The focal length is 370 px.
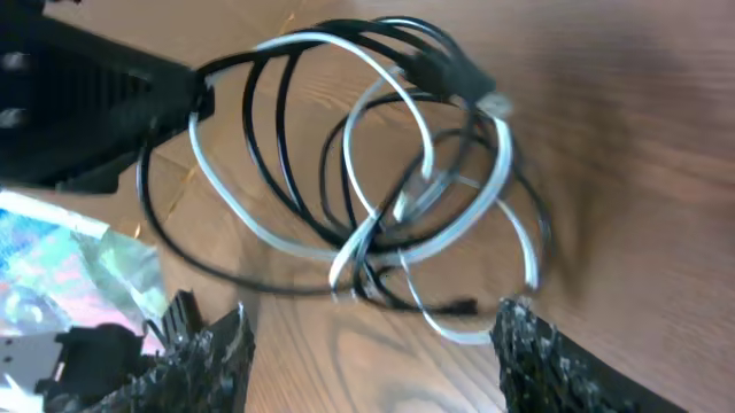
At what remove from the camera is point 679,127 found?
0.768 feet

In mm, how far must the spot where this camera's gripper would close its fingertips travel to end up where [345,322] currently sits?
280

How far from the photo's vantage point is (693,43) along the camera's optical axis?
251 millimetres

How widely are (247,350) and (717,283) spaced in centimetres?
23.5

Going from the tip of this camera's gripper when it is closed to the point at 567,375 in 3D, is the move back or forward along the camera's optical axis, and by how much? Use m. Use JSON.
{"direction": "back", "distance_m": 0.033}

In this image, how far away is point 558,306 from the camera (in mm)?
239

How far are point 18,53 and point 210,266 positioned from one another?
540mm

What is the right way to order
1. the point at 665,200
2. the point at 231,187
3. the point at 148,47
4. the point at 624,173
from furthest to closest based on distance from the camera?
the point at 148,47, the point at 231,187, the point at 624,173, the point at 665,200

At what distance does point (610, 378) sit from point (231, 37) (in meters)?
0.985

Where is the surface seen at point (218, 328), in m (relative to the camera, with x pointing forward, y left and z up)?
(0.078, 0.031, -0.026)

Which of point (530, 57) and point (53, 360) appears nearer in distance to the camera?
point (530, 57)

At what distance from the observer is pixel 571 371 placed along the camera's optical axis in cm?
6.3

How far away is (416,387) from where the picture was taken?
0.283 meters

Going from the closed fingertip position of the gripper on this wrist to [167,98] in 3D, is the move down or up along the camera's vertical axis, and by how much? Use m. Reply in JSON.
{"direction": "up", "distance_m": 0.075}

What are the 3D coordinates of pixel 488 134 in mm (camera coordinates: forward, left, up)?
(338, -113, 64)

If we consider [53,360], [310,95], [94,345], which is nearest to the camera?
[53,360]

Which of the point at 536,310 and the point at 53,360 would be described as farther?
the point at 53,360

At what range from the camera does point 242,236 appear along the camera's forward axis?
59.0 centimetres

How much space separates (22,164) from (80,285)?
37.76 inches

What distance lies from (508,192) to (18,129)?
11.51 inches

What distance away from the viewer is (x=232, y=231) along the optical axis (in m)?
0.627

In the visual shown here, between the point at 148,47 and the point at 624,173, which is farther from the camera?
the point at 148,47

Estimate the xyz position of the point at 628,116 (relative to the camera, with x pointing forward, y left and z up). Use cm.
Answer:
(25.9, -18.6, 6.2)

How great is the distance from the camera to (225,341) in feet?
0.261

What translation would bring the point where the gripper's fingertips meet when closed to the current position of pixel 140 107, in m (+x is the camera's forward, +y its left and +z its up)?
(0.043, 0.083, 0.071)

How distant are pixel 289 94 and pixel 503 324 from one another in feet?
2.248

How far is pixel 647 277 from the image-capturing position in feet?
0.701
